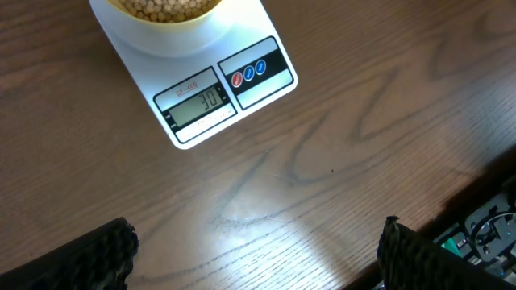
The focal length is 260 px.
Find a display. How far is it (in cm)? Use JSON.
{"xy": [201, 104], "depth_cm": 27.0}
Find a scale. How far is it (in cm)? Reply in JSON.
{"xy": [206, 88], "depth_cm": 26.8}
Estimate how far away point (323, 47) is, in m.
0.313
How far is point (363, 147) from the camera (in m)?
0.326
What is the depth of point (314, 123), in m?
0.313
